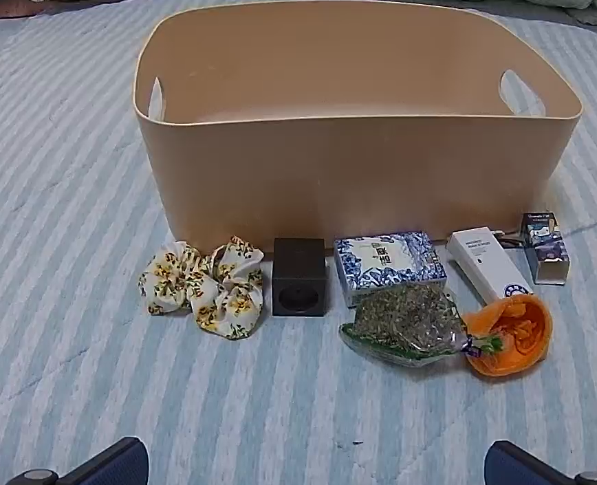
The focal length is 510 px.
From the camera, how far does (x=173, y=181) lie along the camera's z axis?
0.299m

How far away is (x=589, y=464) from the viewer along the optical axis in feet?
0.765

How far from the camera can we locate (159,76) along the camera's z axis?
1.234 ft

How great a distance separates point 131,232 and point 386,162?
0.194m

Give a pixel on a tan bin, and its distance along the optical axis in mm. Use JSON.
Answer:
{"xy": [352, 168], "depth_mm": 297}

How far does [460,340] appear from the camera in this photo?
0.266 metres

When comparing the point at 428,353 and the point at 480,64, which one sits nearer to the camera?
the point at 428,353

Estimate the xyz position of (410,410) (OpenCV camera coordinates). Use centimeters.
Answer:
(6.1, 9.0, 26.3)

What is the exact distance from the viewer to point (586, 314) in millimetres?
306

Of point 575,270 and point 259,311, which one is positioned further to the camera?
point 575,270

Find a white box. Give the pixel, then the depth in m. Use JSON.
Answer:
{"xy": [490, 270], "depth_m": 0.308}

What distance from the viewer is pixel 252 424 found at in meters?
0.260

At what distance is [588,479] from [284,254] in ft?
0.804

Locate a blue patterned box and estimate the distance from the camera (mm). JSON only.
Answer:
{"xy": [391, 267], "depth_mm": 314}

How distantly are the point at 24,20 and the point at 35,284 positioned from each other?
2.365 ft

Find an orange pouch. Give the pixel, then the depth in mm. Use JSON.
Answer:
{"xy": [513, 336], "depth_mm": 275}

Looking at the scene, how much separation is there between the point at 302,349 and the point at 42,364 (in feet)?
0.541

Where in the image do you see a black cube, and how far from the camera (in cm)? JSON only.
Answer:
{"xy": [298, 285], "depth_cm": 30.3}

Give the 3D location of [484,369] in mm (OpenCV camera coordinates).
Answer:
(105, 69, 269)

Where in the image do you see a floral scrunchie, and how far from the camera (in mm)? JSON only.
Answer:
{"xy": [205, 288], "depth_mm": 303}

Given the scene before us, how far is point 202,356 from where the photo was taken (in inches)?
11.47

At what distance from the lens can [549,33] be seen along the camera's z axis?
2.234 feet

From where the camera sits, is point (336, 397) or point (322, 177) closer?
point (336, 397)
